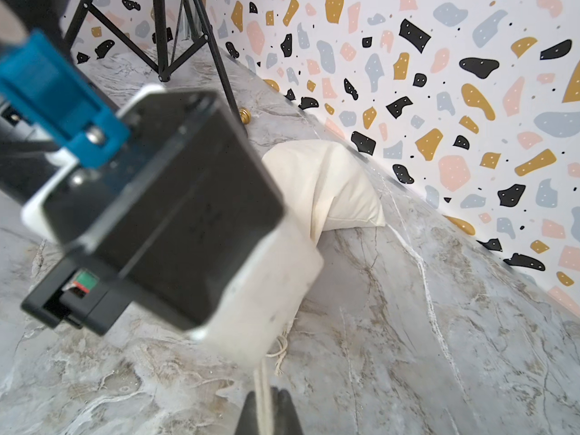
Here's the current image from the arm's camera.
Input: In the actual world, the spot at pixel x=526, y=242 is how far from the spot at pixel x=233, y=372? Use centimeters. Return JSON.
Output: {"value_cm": 51.0}
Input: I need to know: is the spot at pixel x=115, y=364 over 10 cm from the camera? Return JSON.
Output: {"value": true}
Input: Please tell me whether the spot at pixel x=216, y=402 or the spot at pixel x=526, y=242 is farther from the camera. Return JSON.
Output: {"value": "spot at pixel x=526, y=242"}
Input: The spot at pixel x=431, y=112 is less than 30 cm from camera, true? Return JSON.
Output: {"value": false}
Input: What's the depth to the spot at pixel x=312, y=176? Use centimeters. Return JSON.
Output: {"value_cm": 41.2}
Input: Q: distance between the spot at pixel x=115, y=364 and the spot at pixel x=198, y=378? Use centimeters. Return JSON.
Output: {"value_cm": 8.7}
